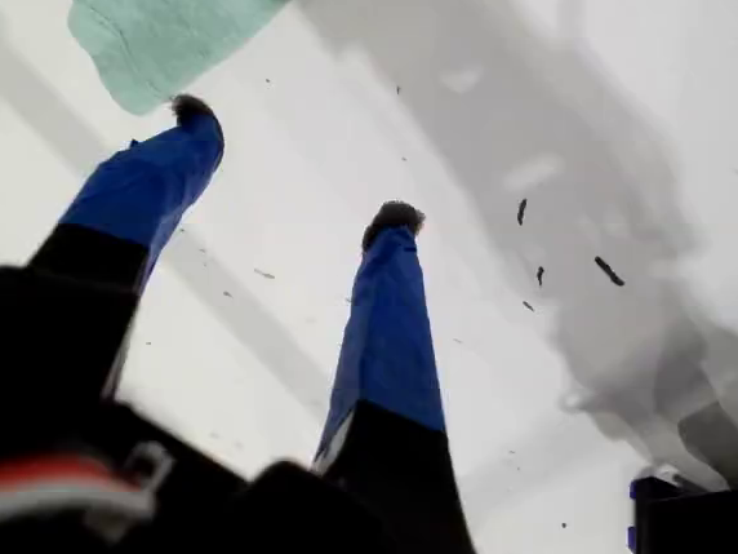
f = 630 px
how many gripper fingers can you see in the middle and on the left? there are two gripper fingers.
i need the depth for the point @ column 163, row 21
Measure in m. 0.23
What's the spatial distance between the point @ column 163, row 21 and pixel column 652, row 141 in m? 0.18
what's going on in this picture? a gripper with two blue-wrapped fingers is over a white surface with small dark bits scattered on it, and there's a pale green piece of something that looks like cloth near the top.
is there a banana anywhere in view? no, there's no banana in view.
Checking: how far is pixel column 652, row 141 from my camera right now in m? 0.21
